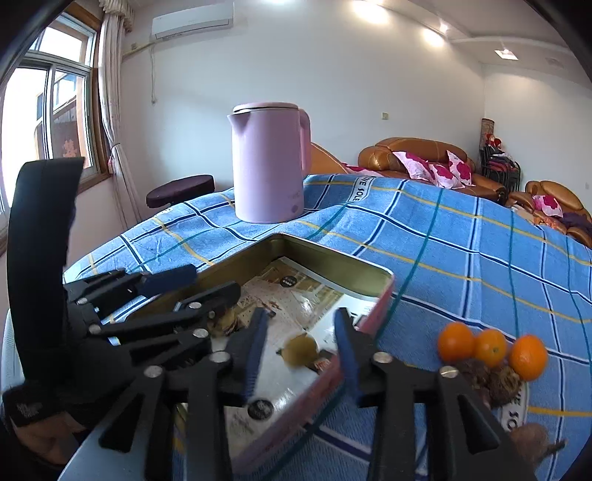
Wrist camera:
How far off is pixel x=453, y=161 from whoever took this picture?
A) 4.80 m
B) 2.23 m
B
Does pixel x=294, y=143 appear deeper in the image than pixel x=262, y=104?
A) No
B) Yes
B
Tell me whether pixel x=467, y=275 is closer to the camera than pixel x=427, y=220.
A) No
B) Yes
B
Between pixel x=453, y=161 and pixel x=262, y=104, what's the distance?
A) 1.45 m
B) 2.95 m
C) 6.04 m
B
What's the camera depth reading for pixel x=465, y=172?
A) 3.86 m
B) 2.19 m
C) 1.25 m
B
